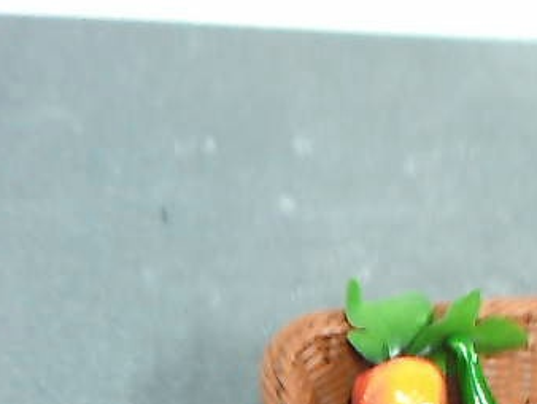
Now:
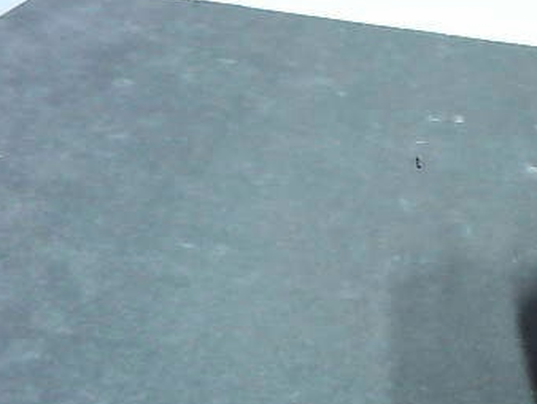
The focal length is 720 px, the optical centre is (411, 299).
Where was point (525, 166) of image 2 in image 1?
[279, 200]
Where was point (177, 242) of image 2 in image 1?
out of view
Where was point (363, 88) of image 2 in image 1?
[101, 117]
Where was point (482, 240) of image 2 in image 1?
[230, 310]
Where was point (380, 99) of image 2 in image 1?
[121, 130]
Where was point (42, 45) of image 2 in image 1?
out of view
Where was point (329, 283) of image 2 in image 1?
[64, 403]
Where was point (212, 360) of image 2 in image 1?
out of view
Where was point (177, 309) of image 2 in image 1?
out of view
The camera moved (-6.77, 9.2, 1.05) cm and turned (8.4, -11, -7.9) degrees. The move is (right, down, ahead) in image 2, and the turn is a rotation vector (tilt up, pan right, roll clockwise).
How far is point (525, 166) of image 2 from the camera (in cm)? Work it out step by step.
Same point in image 1: (279, 200)
Lens distortion: small
Corrected for the turn = (279, 200) rotated by (-8.4, 11, 7.9) degrees = (426, 300)
Shift in y = 300 - 166 = 134 px
Pixels from centre = 300 - 299 = 1 px
Depth = (focal length * move down - pixels from centre * move ahead) / shift = (720 * 9.2 - 1 * 1.05) / 134 = (6624 - 1.05) / 134 = 6622.95 / 134 = 49.4 cm
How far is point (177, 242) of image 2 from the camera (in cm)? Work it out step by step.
Same point in image 1: out of view, so can't triangulate
Depth by eye ≈ 36.9 cm
